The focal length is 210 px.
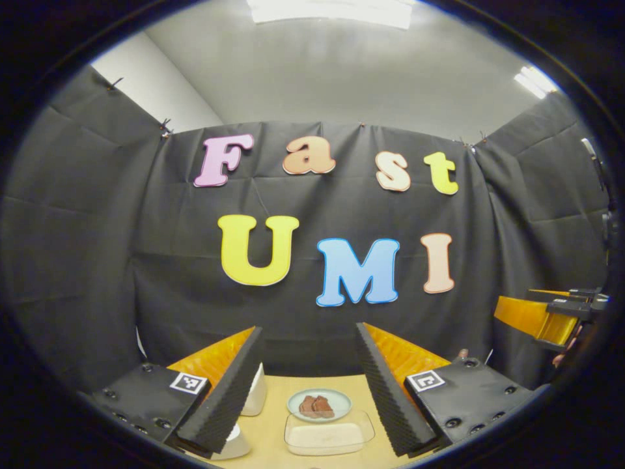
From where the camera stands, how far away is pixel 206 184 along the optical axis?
0.902 m

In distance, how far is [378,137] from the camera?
3.235 feet

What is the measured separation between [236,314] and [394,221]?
2.695ft

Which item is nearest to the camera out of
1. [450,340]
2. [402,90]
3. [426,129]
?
[450,340]

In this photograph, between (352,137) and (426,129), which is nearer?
(352,137)

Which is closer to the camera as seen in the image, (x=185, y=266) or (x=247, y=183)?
(x=185, y=266)

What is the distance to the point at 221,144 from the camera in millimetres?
940

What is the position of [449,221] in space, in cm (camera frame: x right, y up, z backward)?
(63.6, 7.3, -81.3)

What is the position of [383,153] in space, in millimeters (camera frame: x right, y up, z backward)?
(365, 469, -942)

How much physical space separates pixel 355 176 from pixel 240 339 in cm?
92.6

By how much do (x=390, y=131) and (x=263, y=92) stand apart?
1860 millimetres

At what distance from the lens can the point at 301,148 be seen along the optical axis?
0.967 m

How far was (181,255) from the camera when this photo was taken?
0.811 m

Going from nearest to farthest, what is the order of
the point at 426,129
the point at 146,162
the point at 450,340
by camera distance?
the point at 450,340 → the point at 146,162 → the point at 426,129

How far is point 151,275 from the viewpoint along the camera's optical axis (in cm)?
77.3

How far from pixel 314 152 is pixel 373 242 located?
0.563 m

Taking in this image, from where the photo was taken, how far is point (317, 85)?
1.753 meters

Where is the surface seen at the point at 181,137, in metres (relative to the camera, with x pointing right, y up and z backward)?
(-0.776, 0.665, -0.938)

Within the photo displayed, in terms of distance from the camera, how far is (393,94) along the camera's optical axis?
65.42 inches

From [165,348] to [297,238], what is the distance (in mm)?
951

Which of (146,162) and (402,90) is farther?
(402,90)

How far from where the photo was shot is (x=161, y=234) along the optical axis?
0.821 metres

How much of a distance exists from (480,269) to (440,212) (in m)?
0.354
